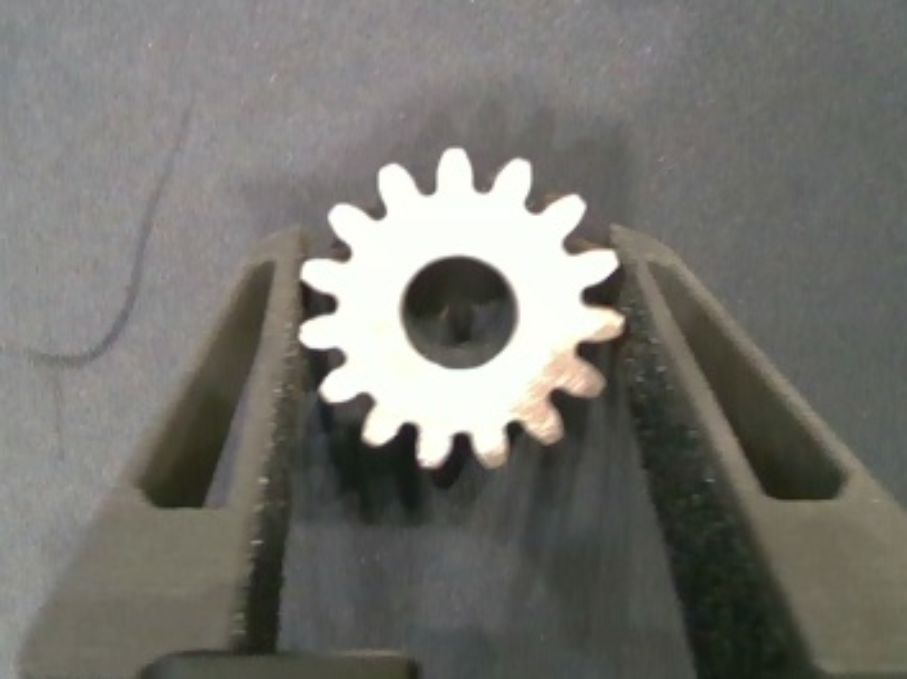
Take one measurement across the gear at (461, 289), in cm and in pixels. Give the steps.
True size ≈ 3.5 cm
Edges: (461, 149), (461, 434)
Size in pixels = 434 - 149 = 285 px
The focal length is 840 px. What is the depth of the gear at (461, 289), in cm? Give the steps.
Depth = focal length · true size / size in pixels = 840 · 3.5 / 285 = 10.3 cm
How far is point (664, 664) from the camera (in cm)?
13.7
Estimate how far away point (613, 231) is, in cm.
12.2
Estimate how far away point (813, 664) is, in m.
0.062
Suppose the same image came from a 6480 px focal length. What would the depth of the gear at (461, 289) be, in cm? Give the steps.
Depth = focal length · true size / size in pixels = 6480 · 3.5 / 285 = 79.6 cm
